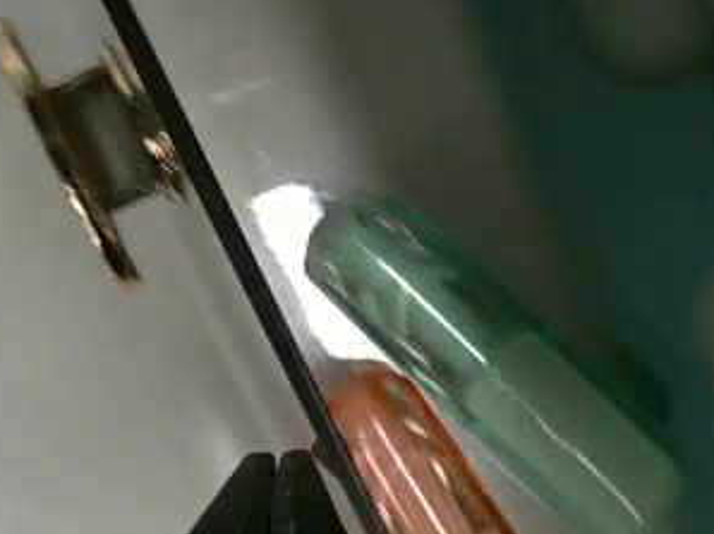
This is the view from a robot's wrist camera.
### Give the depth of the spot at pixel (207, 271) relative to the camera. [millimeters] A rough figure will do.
That's 177 mm.

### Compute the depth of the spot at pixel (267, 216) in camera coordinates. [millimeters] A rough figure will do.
179 mm or so.

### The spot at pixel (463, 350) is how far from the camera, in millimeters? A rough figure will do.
177 mm or so.

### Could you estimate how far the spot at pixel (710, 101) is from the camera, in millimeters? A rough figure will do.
That's 190 mm.

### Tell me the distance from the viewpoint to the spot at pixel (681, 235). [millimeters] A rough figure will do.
It's about 193 mm away.

